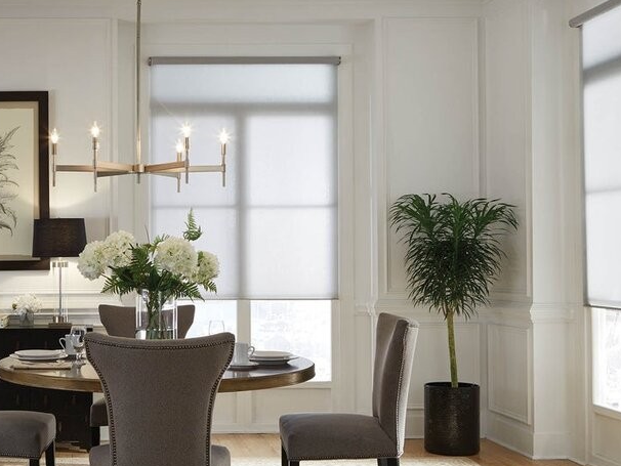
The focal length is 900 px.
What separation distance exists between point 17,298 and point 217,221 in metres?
1.44

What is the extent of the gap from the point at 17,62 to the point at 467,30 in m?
3.09

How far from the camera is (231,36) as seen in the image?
6.41 m

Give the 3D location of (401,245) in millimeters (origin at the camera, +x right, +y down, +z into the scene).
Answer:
(622, 85, 6171)

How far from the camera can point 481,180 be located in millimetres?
6223

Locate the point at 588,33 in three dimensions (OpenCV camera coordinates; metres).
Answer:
(1.62, -1.16, 5.31)

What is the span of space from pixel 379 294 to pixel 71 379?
304 centimetres

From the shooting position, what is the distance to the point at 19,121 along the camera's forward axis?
20.1 feet

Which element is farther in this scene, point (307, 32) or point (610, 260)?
point (307, 32)

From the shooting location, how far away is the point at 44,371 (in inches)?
145

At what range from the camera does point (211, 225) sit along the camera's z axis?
6.28 m

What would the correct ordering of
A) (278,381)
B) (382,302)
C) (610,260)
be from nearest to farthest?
(278,381) → (610,260) → (382,302)

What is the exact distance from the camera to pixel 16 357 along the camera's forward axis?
163 inches

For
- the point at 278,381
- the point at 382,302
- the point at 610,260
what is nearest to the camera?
the point at 278,381

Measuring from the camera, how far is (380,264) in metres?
6.18

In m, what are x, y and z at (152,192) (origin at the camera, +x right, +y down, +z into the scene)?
(-1.11, -0.29, 6.31)

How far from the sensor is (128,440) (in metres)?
3.12

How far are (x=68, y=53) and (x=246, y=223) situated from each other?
5.51 feet

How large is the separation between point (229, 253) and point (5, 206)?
1548 millimetres

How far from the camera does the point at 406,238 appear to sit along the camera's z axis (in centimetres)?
616

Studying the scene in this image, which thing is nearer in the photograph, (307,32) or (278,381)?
(278,381)

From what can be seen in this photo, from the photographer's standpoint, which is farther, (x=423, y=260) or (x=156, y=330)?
(x=423, y=260)

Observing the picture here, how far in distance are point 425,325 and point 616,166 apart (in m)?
1.79
